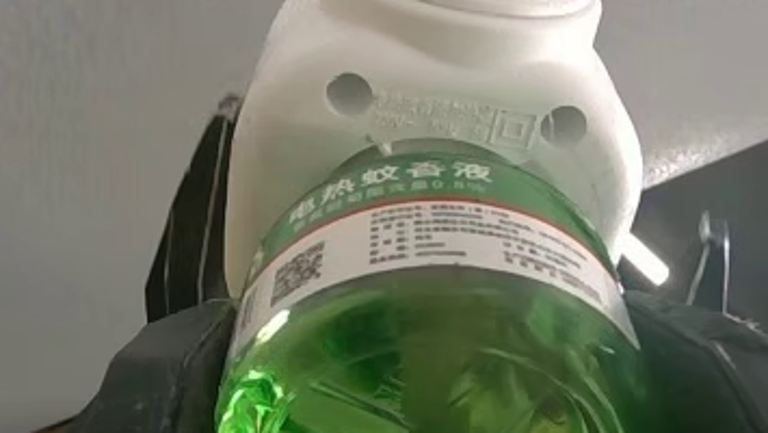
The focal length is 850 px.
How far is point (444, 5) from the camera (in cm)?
9.0
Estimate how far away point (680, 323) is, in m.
0.08
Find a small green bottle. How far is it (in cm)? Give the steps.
Location: (435, 425)
Endpoints: (226, 375), (643, 375)
Apparent span = 643 - 226 = 417 px
Actual span ≈ 3.8 cm
Distance = focal length · actual span / apparent span = 850 · 3.8 / 417 = 7.7 cm
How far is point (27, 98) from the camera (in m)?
0.66
